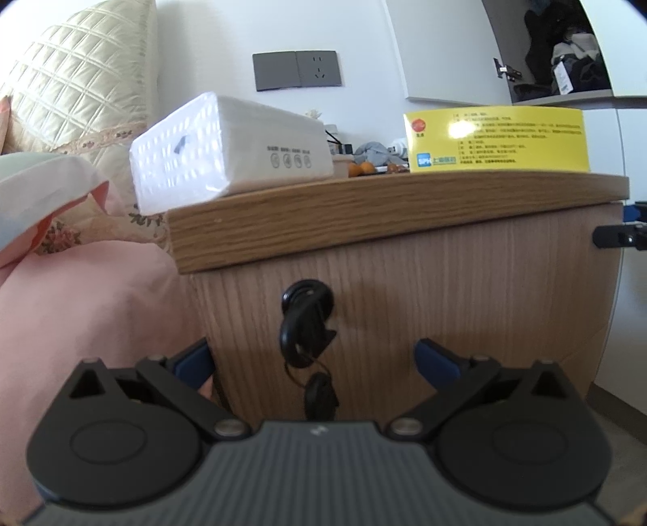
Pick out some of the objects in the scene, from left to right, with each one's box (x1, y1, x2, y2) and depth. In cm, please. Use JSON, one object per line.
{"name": "white tissue pack", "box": [130, 92, 334, 215], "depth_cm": 13.4}
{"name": "gray wall socket", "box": [252, 51, 342, 91], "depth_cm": 49.2}
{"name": "gray cloth", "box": [354, 142, 405, 167], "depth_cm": 49.7}
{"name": "orange fruit", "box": [360, 161, 376, 174], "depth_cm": 45.7}
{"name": "white cabinet", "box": [383, 0, 511, 105], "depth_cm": 53.6}
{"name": "yellow box", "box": [404, 106, 590, 172], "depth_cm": 16.9}

